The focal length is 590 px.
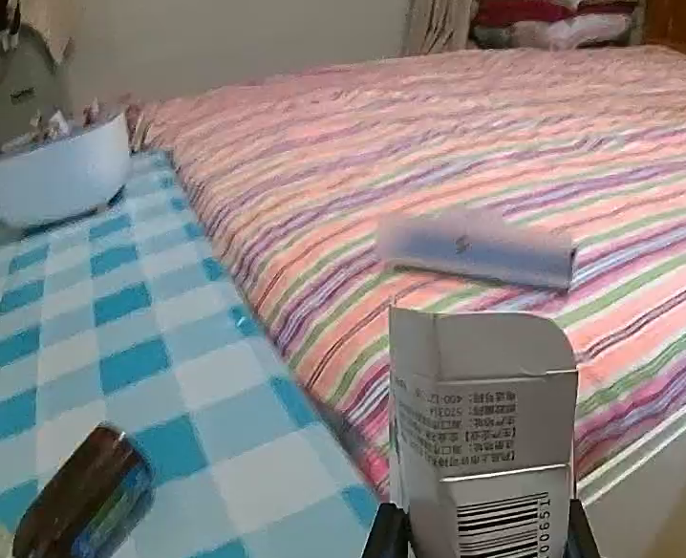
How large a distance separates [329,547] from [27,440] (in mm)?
241

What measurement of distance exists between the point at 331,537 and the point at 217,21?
2.690 meters

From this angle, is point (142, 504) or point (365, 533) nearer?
point (365, 533)

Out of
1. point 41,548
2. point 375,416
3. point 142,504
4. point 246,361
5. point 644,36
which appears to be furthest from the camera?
point 644,36

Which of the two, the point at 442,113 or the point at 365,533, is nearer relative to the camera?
the point at 365,533

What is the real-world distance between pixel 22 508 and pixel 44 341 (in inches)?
7.96

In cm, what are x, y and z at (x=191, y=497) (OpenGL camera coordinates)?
(-8.7, -11.3, -29.9)

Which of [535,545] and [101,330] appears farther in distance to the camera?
[101,330]

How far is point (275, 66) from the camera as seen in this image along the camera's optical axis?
8.930 feet

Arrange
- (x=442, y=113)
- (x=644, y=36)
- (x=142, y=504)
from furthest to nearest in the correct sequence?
(x=644, y=36) → (x=442, y=113) → (x=142, y=504)

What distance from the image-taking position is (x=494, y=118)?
3.014ft

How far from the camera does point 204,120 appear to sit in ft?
3.766

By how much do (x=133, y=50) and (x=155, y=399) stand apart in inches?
96.80

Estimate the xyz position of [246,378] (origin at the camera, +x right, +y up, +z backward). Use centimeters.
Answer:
(-6.6, -6.4, -38.7)

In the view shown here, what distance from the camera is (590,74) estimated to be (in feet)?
4.529

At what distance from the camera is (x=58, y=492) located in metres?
0.259

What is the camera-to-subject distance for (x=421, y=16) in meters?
2.771

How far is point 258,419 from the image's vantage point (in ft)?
1.145

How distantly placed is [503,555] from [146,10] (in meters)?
2.764

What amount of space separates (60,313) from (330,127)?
554mm

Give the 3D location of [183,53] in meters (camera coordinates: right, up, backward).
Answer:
(-0.764, 1.039, -2.516)

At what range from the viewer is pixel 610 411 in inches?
14.06

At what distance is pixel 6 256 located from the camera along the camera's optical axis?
2.270 feet
